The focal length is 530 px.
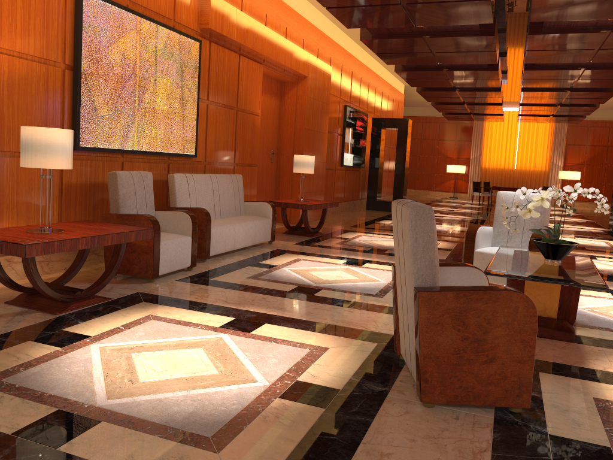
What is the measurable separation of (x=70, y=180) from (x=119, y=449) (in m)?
3.42

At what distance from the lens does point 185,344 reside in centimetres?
320

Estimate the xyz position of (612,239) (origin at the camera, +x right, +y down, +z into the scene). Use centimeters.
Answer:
(608, 62, 1053)

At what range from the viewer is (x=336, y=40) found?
11.7m

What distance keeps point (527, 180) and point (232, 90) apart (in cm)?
1938

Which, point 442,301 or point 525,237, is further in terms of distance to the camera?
point 525,237

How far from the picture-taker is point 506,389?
2.48m

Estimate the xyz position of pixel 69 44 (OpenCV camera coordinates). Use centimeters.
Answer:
(-211, -147, 474)

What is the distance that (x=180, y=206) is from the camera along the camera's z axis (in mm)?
5963

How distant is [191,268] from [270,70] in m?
4.55

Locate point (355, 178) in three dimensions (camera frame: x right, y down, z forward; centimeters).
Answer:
(127, -78, 1383)

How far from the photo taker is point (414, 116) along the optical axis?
25.3 m

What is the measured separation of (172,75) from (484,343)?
4841 millimetres

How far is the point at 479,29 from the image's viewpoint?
325 inches

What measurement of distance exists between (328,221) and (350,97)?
3708 millimetres

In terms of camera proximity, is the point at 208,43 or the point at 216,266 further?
the point at 208,43

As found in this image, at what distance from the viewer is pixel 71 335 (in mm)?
3248

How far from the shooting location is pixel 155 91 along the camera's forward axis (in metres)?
5.83

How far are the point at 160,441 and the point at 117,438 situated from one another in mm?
174

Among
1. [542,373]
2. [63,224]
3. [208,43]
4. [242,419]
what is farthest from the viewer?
[208,43]

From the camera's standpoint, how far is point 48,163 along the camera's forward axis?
11.9 feet

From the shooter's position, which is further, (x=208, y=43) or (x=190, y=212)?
(x=208, y=43)

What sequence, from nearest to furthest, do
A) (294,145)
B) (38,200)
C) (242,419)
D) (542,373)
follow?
(242,419) → (542,373) → (38,200) → (294,145)
